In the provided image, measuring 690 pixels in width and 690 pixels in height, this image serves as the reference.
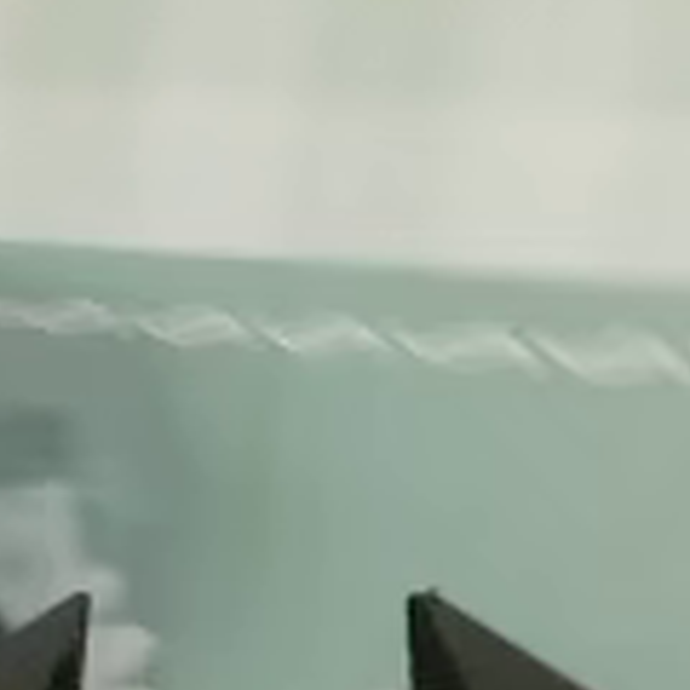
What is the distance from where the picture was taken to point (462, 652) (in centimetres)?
16.9

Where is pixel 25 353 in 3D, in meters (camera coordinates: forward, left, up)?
(0.371, 0.091, -0.002)

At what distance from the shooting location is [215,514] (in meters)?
0.361

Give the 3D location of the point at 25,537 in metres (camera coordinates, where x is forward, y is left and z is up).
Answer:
(0.377, 0.093, -0.056)

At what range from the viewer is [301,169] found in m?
0.346

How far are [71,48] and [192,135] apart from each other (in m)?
0.042

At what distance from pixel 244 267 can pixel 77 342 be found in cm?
5.4

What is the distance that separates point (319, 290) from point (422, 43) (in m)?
0.068

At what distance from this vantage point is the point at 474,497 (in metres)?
0.343

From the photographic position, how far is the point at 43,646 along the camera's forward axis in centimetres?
16.7

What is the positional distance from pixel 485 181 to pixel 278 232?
0.056 metres

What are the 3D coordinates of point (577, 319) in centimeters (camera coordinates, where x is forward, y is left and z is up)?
(33.3, -5.7, 0.6)

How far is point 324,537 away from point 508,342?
0.236 ft

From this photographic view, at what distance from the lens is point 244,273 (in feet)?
1.157

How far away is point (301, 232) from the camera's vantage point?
1.141ft

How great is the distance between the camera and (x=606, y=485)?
33.5cm

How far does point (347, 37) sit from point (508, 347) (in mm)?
89

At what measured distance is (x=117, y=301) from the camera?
36.3 cm
